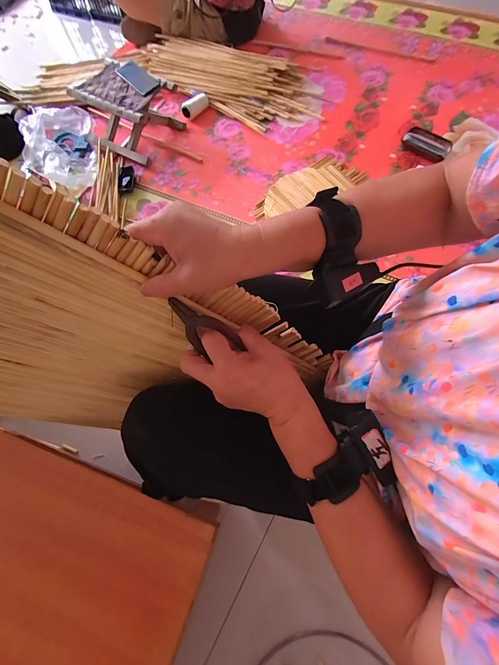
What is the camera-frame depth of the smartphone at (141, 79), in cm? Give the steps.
Edge pixels: (119, 65), (156, 90)
True size across the line of sight ≈ 14.5 cm
Size in pixels = √((156 - 119)² + (90 - 65)²) = 45 px
Focal length ≈ 290 px
Depth = focal length · true size / size in pixels = 290 · 14.5 / 45 = 93.4 cm
